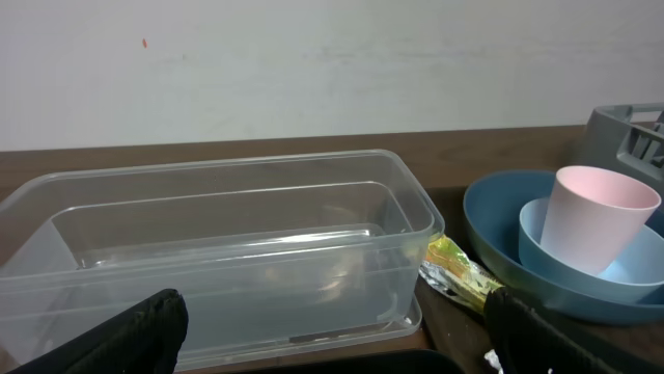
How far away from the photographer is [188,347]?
252 mm

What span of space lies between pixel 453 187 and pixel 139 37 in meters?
0.510

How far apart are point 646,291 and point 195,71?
598mm

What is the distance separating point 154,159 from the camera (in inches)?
21.24

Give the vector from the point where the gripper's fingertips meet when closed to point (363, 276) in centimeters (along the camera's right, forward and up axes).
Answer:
(2.1, 13.9, -2.8)

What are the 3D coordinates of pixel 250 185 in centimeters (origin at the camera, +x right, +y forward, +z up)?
(-8.0, 31.9, 0.2)

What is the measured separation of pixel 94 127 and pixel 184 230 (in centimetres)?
36.2

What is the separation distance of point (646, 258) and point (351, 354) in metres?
0.272

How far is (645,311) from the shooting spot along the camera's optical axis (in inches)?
9.47

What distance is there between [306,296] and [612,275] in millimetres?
283

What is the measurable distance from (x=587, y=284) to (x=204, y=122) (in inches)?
21.97

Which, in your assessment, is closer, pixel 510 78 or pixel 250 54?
pixel 250 54

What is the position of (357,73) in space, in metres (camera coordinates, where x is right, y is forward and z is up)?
(0.038, 0.566, 0.193)

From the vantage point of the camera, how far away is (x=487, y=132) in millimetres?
638

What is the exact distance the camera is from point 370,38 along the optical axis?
0.541 metres

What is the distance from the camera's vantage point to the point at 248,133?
596 millimetres

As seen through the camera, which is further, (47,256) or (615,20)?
(615,20)

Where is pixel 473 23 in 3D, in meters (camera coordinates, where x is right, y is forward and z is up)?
(0.228, 0.549, 0.270)

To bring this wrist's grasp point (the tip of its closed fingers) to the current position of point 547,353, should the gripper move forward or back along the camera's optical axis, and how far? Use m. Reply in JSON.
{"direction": "back", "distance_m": 0.024}

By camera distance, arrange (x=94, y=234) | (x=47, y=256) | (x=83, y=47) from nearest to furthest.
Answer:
(x=47, y=256)
(x=94, y=234)
(x=83, y=47)

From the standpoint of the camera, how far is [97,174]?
0.298 meters

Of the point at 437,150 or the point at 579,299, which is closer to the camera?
the point at 579,299

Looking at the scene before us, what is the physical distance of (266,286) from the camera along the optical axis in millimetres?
225

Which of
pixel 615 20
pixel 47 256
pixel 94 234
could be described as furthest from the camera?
pixel 615 20

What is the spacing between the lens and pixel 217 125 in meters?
0.581

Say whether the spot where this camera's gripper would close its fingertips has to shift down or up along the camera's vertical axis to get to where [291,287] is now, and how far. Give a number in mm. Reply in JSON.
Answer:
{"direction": "down", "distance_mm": 34}

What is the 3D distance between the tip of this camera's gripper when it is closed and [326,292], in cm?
14.9
